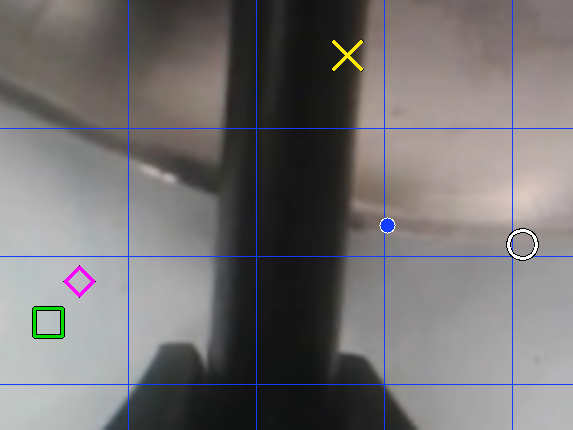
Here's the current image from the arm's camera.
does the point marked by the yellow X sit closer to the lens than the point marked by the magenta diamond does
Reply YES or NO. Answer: YES
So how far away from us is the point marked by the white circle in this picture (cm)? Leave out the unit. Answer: 12.9
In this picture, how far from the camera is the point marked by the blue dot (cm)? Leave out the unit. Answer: 12.2
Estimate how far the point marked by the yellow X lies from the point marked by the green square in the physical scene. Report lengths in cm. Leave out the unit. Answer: 5.9
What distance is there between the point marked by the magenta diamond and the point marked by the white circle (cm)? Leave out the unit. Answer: 6.4
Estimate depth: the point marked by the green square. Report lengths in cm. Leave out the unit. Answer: 12.3
